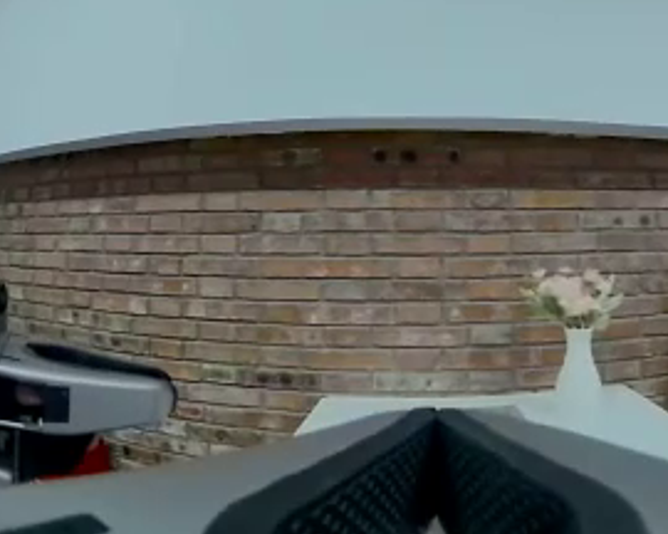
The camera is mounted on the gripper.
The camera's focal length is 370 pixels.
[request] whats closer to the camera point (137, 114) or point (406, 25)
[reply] From the camera's viewpoint, the closer of point (137, 114) and point (406, 25) is point (406, 25).
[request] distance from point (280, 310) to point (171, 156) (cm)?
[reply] The Euclidean distance from point (280, 310) to point (171, 156) measures 53.9 cm.
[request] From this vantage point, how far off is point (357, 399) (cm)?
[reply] Looking through the camera, point (357, 399) is about 93.3 cm away.
